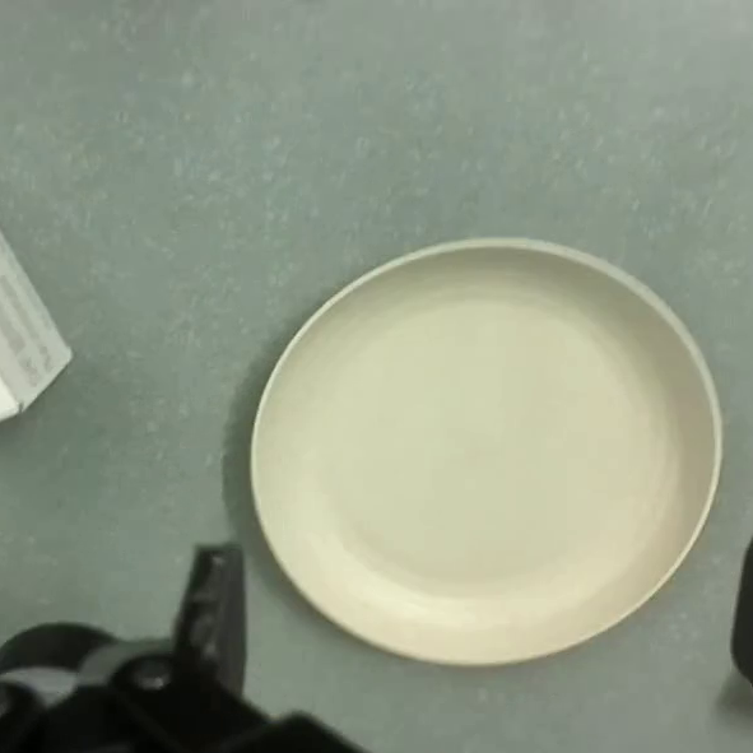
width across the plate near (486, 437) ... 26 cm
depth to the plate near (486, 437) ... 54 cm
